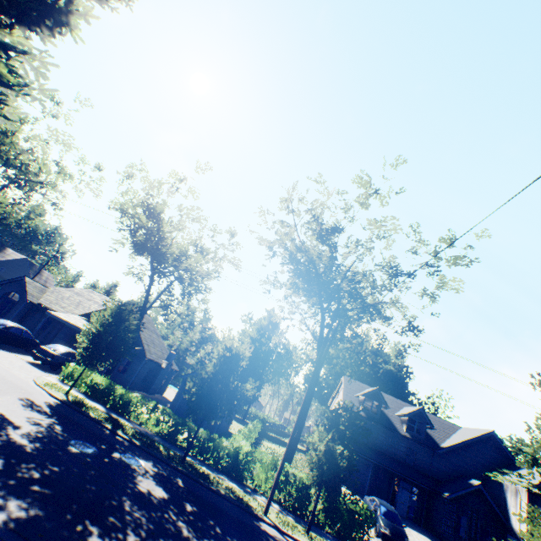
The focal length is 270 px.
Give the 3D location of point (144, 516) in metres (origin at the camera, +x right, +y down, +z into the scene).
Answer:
(-3.88, 7.61, 8.36)

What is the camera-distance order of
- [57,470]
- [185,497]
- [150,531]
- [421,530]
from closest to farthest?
[150,531], [57,470], [185,497], [421,530]

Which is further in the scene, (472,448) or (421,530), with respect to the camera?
(472,448)

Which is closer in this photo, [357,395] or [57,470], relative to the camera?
[57,470]

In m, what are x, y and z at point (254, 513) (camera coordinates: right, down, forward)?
(-0.76, 11.24, 12.51)

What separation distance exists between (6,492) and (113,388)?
12.7 meters

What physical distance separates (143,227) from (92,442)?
1351 cm

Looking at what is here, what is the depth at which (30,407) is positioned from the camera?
12141 mm

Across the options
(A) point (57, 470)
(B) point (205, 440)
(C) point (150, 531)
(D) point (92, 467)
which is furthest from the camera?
(B) point (205, 440)

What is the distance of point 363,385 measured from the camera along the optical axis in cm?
3619

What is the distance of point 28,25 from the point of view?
23.4 feet

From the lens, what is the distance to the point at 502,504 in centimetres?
2508

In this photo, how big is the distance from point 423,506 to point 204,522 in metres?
28.4

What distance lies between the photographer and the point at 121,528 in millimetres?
7336

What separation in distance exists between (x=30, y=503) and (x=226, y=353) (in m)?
9.89

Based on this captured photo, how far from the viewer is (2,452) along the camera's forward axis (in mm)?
8016

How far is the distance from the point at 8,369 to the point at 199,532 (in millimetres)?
14549

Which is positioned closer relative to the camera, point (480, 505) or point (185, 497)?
point (185, 497)

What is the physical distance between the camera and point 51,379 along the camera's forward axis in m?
17.6

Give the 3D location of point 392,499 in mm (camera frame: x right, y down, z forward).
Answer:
(14401, 26958, 31891)

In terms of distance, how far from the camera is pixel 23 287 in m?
31.5

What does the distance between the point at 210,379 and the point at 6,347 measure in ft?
56.6

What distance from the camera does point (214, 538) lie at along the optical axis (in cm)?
905
